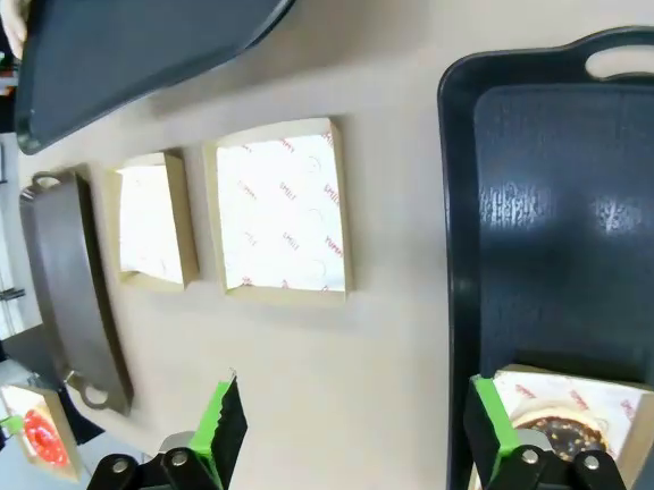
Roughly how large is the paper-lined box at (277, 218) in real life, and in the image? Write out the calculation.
Physical size ~ 16.2 cm
Edges: (270, 124), (284, 302)
Size in pixels = sqrt((284 - 270)**2 + (302 - 124)**2) = 179 px
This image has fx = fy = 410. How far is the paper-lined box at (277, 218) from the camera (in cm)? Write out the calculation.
Depth = focal length * physical size / size in pixels = 410 * 16.2 / 179 = 37.1 cm
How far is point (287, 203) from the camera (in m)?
0.353
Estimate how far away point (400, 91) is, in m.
0.284
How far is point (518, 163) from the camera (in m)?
0.256
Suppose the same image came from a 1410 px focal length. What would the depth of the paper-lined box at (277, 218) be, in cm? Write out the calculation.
Depth = focal length * physical size / size in pixels = 1410 * 16.2 / 179 = 127.6 cm
